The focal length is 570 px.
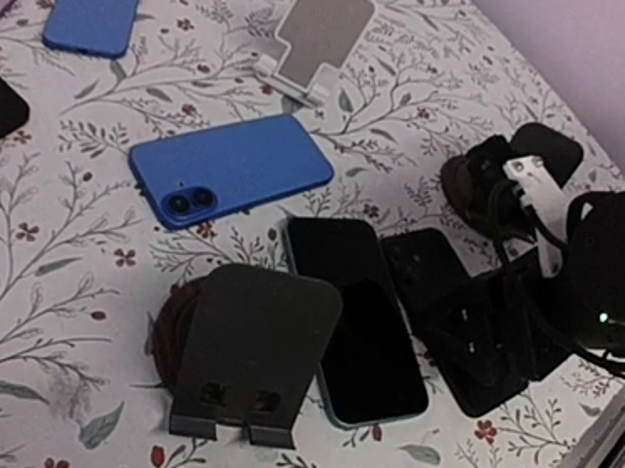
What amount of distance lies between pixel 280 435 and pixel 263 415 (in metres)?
0.01

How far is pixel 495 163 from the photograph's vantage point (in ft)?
1.07

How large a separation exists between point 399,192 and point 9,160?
0.30 metres

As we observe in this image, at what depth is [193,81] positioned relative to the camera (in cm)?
44.2

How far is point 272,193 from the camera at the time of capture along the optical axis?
0.40 meters

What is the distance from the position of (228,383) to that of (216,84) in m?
0.26

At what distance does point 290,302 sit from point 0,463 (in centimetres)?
16.6

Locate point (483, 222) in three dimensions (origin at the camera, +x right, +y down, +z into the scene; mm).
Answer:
(144, -11, 469)

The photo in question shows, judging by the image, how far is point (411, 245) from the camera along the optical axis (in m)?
0.42

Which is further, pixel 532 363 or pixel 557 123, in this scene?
pixel 557 123

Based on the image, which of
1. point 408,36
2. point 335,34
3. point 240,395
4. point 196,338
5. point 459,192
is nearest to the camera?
point 196,338

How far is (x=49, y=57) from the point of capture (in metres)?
0.40

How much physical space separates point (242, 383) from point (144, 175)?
158mm

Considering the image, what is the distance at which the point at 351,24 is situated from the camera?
17.50 inches

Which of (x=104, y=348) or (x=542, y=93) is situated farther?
(x=542, y=93)

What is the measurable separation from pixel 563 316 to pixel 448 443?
0.375ft

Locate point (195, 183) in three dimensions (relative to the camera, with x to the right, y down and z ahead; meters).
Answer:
(-0.078, -0.034, 0.376)

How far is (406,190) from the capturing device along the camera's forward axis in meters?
0.47

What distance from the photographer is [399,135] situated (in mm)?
513

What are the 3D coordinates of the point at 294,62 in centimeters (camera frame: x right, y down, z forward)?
(-1.7, -14.1, 46.0)

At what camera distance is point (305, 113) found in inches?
18.66

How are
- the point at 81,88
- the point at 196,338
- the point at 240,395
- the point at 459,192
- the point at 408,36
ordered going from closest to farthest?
the point at 196,338, the point at 240,395, the point at 81,88, the point at 459,192, the point at 408,36

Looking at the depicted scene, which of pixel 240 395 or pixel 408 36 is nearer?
pixel 240 395
